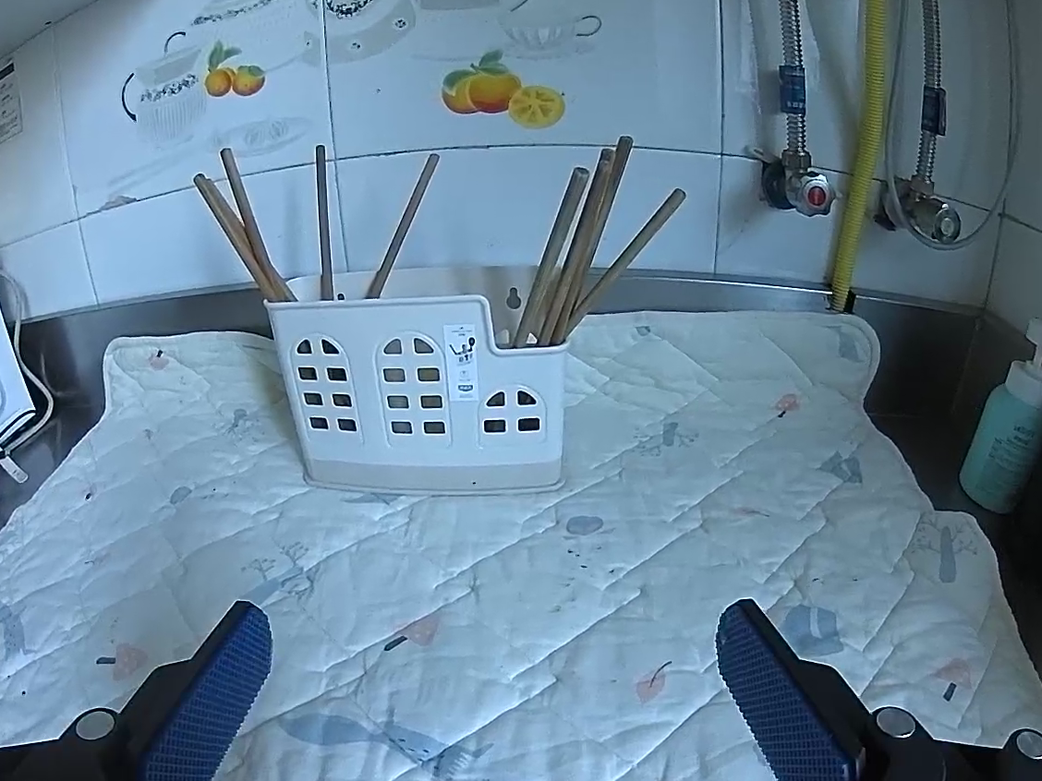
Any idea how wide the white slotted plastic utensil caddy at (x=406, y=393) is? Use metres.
Approximately 0.186m
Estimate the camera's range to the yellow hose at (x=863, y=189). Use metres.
Approximately 0.375m
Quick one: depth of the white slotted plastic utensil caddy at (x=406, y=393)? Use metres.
Approximately 0.359m
